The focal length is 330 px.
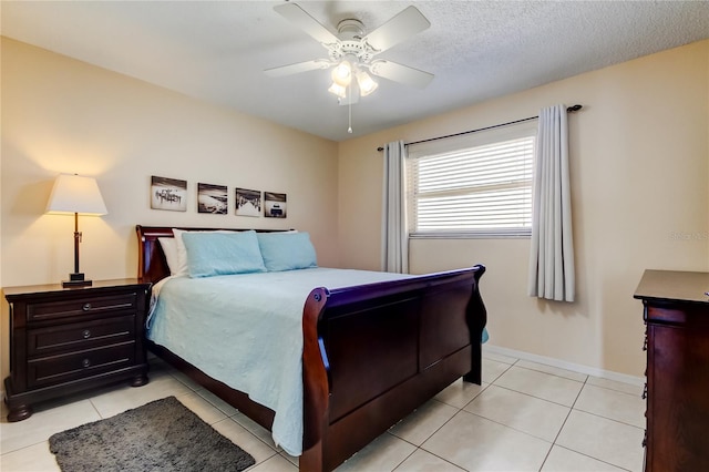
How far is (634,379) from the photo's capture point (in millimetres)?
2564

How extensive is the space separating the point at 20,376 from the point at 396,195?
3.44 m

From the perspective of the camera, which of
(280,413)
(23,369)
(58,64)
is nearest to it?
(280,413)

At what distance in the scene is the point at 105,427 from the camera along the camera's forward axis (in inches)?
76.6

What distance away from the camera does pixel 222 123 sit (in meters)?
3.49

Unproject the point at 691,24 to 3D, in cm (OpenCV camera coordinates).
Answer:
(217, -136, 214)

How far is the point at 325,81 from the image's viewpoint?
2928 millimetres

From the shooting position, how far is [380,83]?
2994 mm

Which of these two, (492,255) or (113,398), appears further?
(492,255)

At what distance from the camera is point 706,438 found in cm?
107

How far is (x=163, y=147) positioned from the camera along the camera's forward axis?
121 inches

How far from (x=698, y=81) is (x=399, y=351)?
283 cm

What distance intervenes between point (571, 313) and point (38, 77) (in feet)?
15.1

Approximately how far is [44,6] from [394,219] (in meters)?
3.26

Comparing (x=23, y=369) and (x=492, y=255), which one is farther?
(x=492, y=255)

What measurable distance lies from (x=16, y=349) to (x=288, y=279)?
169 centimetres

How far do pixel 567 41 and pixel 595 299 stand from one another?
1997mm

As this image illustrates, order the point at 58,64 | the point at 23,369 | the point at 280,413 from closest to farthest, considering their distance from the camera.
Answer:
the point at 280,413 → the point at 23,369 → the point at 58,64

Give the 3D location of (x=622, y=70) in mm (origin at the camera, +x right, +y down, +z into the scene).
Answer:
(2123, -1314, 2637)

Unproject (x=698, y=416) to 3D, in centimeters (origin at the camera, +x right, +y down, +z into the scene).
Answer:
(112, 59, 108)

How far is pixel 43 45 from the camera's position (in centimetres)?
242

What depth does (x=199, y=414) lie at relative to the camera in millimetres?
2113
